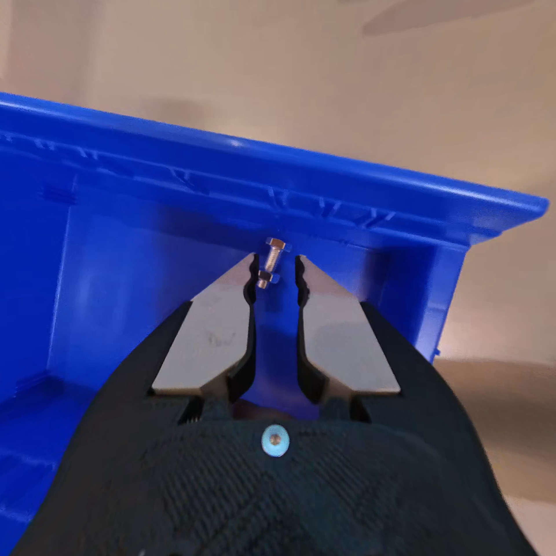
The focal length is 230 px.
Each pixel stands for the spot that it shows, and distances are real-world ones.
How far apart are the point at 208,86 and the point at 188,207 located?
9.4 cm

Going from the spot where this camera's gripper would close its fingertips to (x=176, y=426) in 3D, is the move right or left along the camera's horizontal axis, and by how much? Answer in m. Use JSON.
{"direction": "left", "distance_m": 0.022}

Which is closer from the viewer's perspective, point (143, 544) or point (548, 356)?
point (143, 544)

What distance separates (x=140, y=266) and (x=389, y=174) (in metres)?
0.19

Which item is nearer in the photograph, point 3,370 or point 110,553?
point 110,553

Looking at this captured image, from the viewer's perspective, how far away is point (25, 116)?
0.09m

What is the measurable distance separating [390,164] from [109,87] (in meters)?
0.23

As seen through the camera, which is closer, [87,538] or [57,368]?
[87,538]

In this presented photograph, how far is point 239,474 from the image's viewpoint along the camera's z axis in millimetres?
45

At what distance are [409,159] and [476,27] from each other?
0.313 ft

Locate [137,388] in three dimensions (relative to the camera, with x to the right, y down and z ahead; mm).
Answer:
(-38, 30, 63)

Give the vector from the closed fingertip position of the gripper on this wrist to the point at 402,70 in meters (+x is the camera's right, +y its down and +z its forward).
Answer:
(0.089, -0.134, 0.014)

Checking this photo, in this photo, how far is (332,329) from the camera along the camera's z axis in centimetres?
8.2

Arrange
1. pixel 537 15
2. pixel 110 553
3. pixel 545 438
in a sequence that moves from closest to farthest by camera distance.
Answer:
pixel 110 553 → pixel 537 15 → pixel 545 438

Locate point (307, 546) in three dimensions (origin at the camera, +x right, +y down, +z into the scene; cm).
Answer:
(0.5, 4.3, 3.7)

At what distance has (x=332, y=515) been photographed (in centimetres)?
4.0

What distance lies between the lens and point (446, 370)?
181 millimetres

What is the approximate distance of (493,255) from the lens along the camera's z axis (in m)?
0.17

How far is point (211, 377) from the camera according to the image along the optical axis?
0.07 meters

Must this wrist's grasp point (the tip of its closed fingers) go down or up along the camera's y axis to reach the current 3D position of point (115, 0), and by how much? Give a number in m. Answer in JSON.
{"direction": "up", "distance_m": 0.200}

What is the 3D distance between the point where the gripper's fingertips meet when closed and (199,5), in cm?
20.0

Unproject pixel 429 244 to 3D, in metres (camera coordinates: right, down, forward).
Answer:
(0.085, -0.019, 0.131)

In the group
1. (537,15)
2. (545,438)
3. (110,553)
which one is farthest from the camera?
(545,438)

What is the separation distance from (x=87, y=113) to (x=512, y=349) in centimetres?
28.5

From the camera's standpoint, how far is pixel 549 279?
0.17 meters

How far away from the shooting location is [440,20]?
16.2 centimetres

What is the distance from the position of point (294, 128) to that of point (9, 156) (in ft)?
0.61
